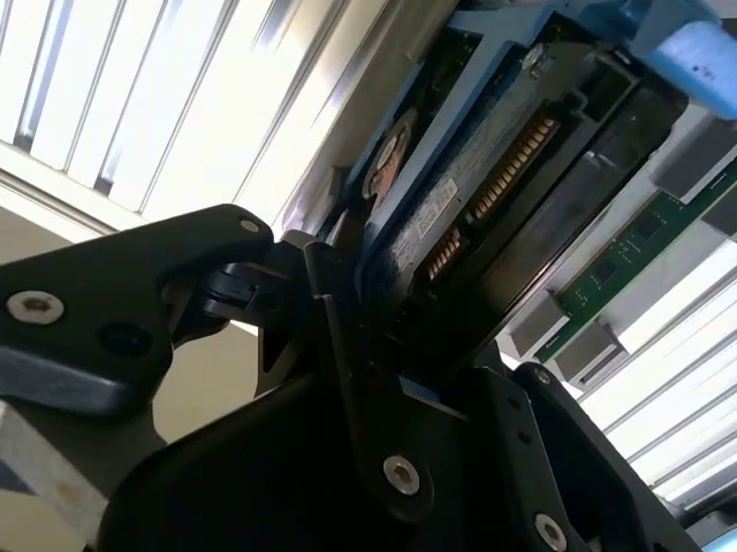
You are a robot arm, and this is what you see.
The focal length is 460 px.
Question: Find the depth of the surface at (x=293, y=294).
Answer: roughly 0.111 m

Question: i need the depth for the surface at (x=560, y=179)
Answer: roughly 0.091 m

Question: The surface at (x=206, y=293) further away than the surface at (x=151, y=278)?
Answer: yes

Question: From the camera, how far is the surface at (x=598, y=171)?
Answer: roughly 0.088 m

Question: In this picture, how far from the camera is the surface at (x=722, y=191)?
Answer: roughly 0.197 m

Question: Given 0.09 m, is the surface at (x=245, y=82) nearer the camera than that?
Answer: no

